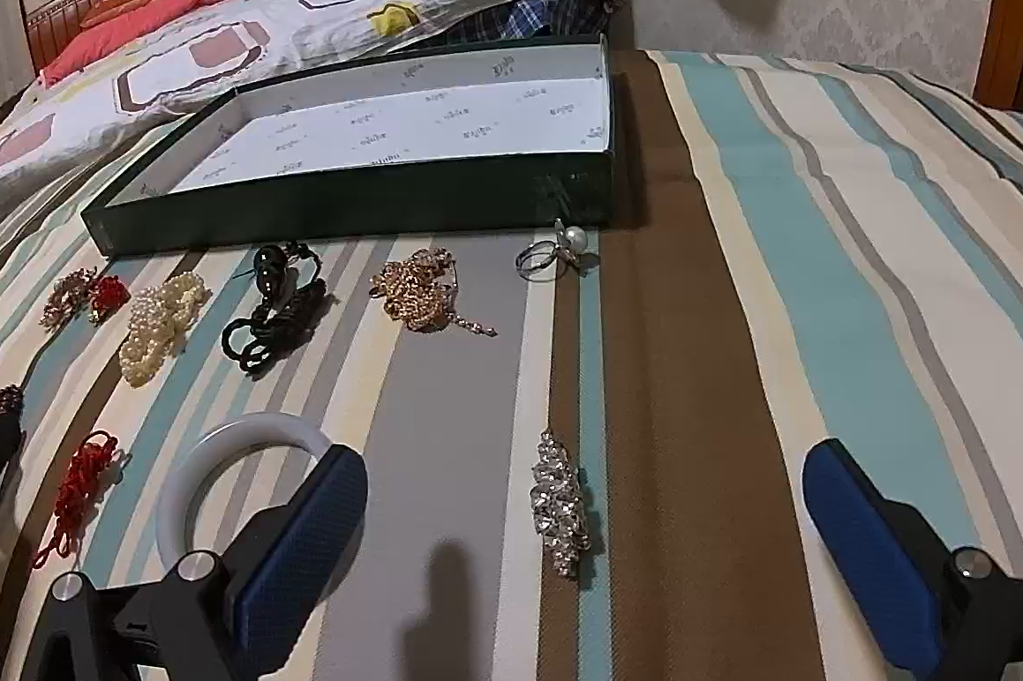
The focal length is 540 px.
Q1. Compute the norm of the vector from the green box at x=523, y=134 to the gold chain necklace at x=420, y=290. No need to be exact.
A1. 15 cm

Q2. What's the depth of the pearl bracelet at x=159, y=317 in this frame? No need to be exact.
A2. 18 cm

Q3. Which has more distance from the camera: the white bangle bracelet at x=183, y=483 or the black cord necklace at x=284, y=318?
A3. the black cord necklace

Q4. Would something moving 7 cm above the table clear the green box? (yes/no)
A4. yes

